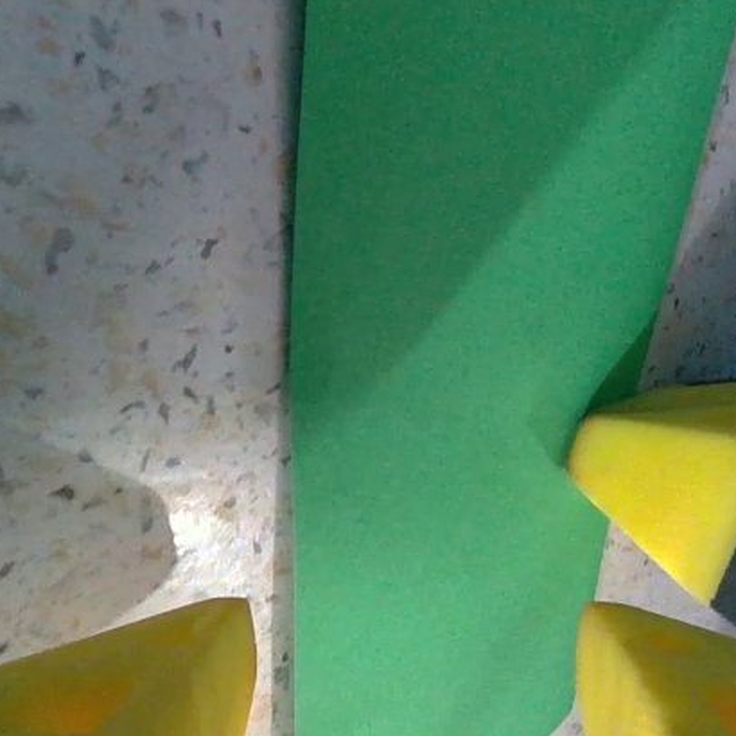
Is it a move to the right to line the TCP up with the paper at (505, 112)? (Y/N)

Y

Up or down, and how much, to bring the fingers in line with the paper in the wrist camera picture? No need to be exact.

61 mm up.

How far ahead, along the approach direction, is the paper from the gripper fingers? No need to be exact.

Something like 49 mm.

